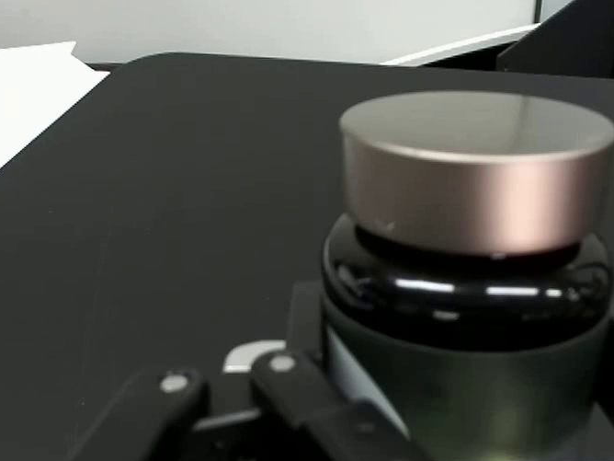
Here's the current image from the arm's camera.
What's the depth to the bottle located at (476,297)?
Roughly 122 mm from the viewpoint.

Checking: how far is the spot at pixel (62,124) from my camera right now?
Maybe 591 mm.

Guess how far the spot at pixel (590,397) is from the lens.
Its depth is about 139 mm.

